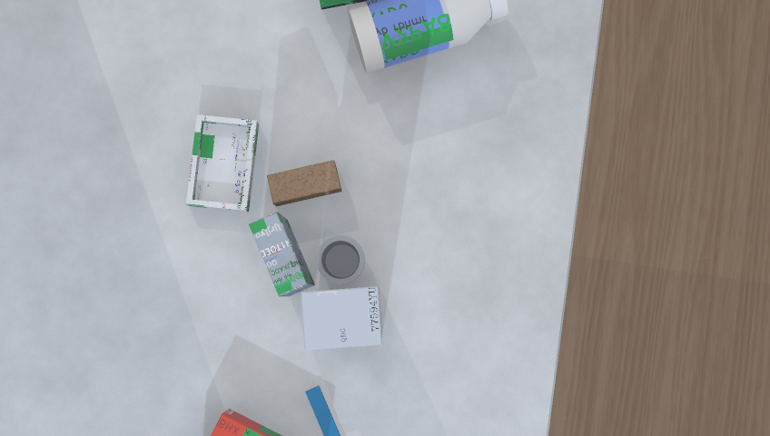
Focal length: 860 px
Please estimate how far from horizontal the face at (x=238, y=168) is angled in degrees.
0
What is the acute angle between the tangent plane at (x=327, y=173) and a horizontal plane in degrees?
0
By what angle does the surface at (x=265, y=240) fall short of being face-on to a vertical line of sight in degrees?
0
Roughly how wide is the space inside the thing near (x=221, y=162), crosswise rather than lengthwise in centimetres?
3.9
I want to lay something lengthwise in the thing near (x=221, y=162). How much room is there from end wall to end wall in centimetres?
6.4
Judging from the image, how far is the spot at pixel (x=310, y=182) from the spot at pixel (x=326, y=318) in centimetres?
16.2
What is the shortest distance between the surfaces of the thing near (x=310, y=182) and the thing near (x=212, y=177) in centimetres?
1.4
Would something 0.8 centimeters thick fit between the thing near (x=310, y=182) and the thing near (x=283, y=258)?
yes
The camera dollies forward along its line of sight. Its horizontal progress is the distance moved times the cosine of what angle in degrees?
85
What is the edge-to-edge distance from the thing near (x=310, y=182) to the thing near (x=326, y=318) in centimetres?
7.5
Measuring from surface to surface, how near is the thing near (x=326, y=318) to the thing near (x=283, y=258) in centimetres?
0.6
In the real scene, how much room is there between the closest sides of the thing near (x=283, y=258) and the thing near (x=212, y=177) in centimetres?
1.9
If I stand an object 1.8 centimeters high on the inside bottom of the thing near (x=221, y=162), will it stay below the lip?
no
